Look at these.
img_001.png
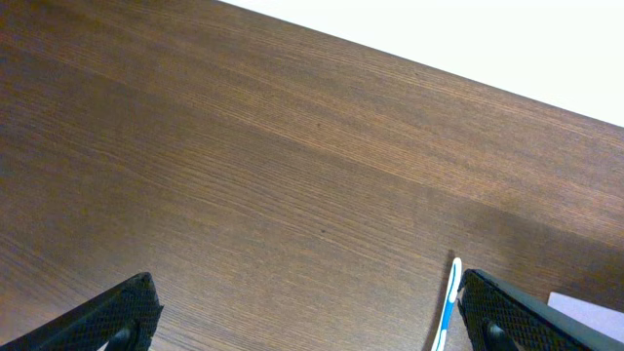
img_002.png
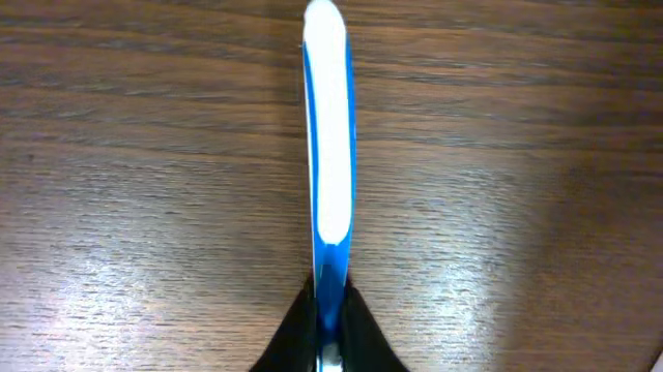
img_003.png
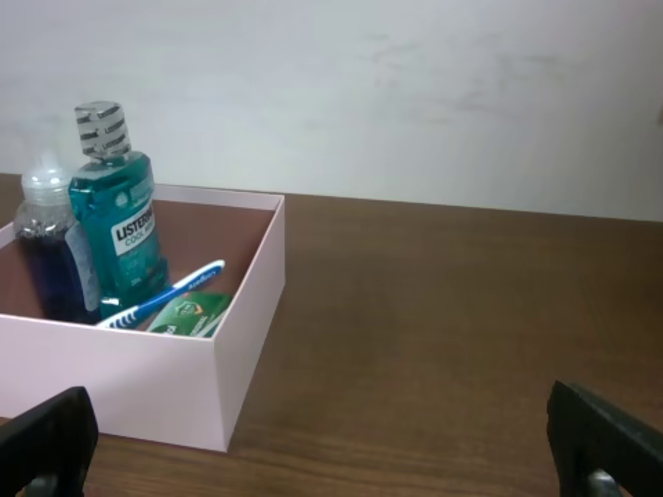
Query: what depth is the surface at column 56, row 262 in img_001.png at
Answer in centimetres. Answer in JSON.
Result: {"result_cm": 36.4}
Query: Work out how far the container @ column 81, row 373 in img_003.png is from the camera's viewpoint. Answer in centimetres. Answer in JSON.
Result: {"result_cm": 25.0}
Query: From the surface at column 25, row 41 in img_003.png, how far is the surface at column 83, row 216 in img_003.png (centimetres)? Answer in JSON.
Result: {"result_cm": 43.4}
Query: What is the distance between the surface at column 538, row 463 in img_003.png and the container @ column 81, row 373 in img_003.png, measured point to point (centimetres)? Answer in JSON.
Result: {"result_cm": 28.1}
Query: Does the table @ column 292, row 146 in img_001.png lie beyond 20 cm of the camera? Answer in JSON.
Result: {"result": true}
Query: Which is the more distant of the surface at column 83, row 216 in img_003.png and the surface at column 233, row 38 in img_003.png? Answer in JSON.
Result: {"result": "surface at column 233, row 38 in img_003.png"}
